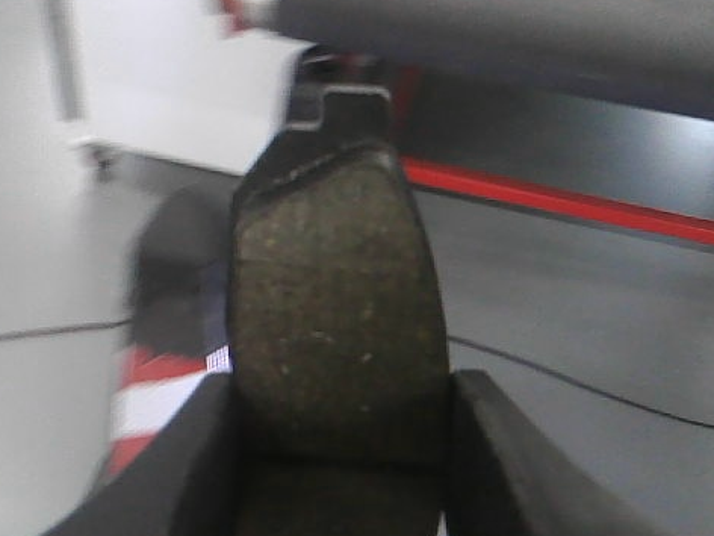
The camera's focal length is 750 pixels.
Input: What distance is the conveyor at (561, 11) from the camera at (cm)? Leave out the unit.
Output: 88.5
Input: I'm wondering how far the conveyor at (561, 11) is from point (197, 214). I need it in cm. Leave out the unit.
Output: 49.2
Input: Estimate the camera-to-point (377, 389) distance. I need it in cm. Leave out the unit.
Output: 11.7
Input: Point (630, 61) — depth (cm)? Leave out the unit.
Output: 85.8
